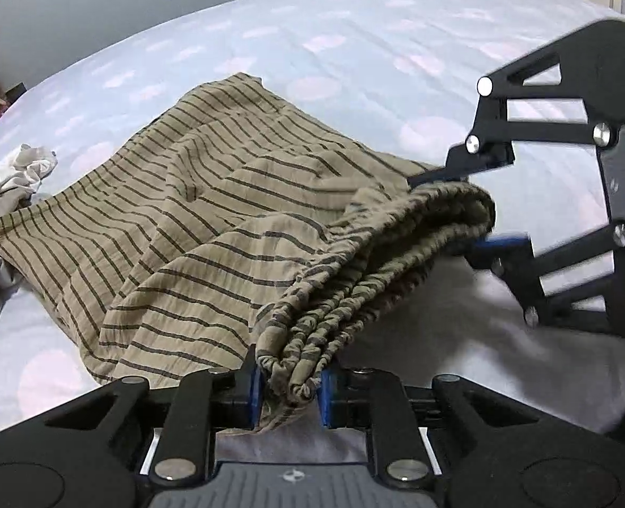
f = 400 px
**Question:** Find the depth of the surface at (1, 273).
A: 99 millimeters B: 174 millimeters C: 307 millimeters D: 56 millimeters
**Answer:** C: 307 millimeters

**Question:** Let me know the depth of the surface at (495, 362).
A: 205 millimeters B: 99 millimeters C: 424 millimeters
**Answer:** A: 205 millimeters

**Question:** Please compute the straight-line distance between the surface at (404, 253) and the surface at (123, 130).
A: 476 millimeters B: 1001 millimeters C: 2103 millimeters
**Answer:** A: 476 millimeters

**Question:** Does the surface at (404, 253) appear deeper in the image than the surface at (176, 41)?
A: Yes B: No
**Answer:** B: No

